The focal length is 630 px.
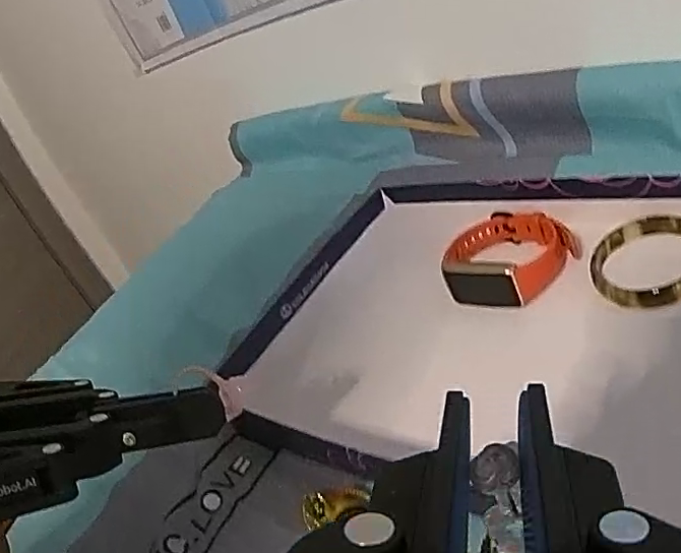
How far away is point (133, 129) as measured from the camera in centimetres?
95.3

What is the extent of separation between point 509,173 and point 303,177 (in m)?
0.25

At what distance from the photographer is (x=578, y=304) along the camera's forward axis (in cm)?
28.5

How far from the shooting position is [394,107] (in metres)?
0.52

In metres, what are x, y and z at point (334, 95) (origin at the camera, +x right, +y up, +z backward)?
(-0.009, 0.174, -0.587)

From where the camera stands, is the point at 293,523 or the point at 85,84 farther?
the point at 85,84

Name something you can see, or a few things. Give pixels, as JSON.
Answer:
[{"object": "watch", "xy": [507, 258]}, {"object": "bangle", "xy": [651, 261]}, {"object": "clear crystal bead bracelet", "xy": [499, 468]}]

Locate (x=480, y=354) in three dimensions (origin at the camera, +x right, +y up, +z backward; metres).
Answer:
(0.067, -0.038, -0.295)

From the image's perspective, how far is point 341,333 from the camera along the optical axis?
1.192ft

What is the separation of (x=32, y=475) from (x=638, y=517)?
0.18 metres

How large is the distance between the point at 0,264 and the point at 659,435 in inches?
57.69

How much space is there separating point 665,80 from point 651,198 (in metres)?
0.11

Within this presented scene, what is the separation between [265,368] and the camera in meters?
0.36

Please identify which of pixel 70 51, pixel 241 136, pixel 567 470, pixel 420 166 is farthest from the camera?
pixel 70 51

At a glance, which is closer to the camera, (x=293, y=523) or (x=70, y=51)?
(x=293, y=523)

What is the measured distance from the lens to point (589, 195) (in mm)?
316

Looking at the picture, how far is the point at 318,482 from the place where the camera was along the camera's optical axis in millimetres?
286

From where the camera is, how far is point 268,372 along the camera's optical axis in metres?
0.36
